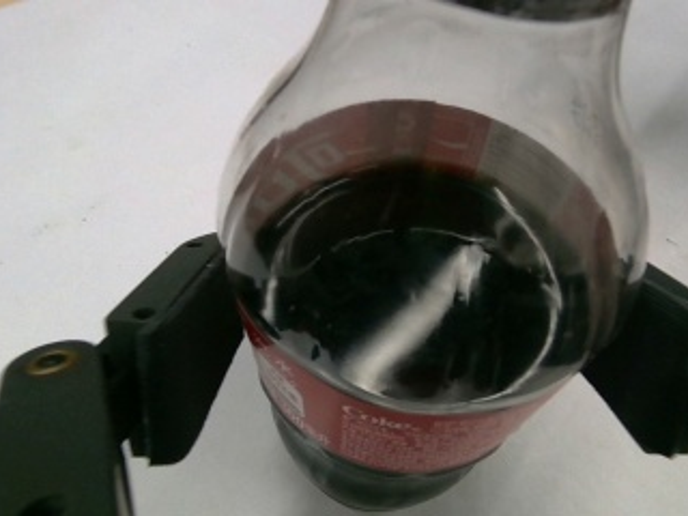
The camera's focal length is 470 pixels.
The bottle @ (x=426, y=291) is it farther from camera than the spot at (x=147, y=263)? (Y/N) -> N
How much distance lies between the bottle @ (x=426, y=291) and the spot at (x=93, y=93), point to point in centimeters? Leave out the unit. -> 24.0
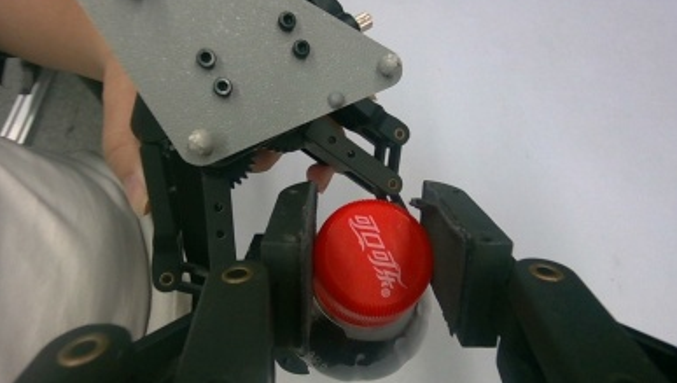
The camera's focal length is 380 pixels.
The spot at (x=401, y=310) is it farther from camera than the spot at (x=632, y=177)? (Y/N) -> N
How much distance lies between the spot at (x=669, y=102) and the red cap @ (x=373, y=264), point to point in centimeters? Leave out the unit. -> 39.9
